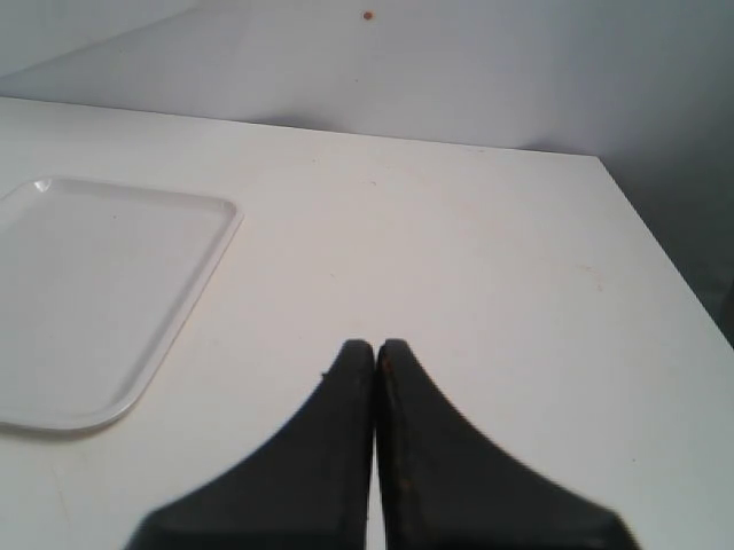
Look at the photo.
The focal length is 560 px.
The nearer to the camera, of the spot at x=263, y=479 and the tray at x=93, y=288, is the spot at x=263, y=479.
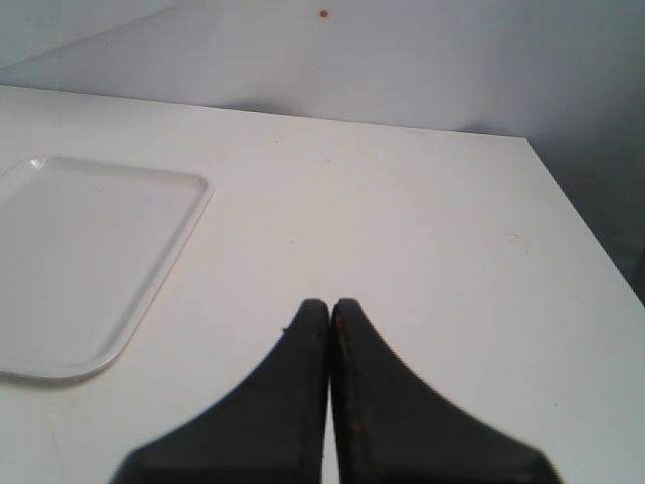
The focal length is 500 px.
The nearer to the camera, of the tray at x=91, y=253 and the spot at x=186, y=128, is the tray at x=91, y=253.
